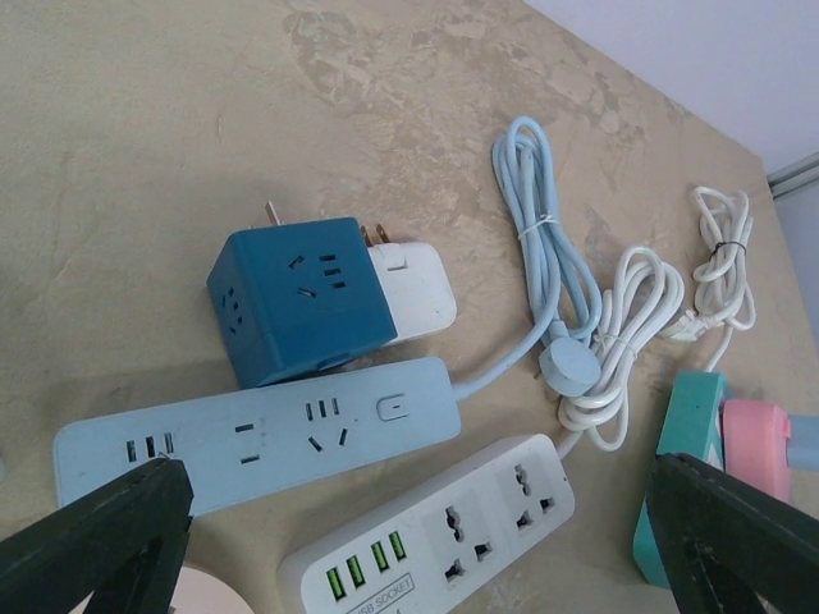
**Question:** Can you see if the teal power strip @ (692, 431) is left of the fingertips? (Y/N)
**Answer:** N

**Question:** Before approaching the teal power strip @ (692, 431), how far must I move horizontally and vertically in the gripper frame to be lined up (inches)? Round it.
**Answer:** Move 8 inches to the right and 6 inches down.

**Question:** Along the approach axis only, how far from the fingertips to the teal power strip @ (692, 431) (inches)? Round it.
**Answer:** Around 8 inches to go.

